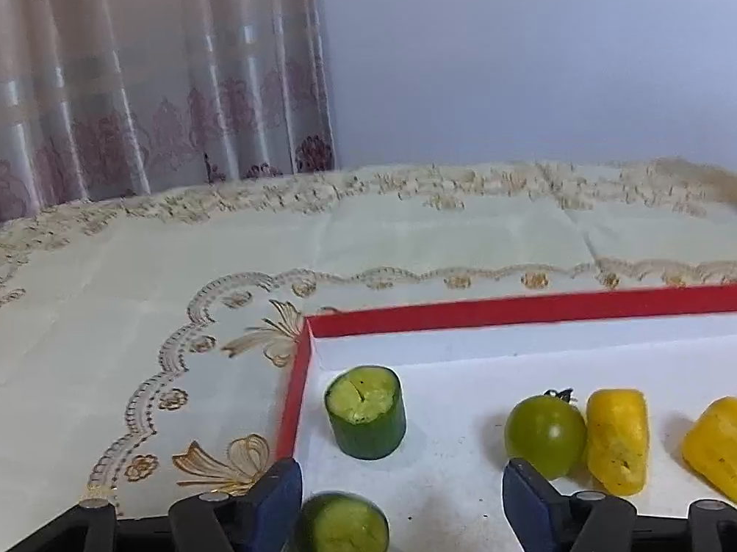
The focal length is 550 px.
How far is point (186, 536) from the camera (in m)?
0.081
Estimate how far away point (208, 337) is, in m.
0.336
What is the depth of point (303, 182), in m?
0.555
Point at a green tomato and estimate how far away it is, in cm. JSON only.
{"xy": [544, 427], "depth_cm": 21.2}
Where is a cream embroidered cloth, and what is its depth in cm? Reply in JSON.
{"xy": [26, 387], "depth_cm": 29.8}
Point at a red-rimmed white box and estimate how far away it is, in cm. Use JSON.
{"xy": [466, 361], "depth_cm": 29.4}
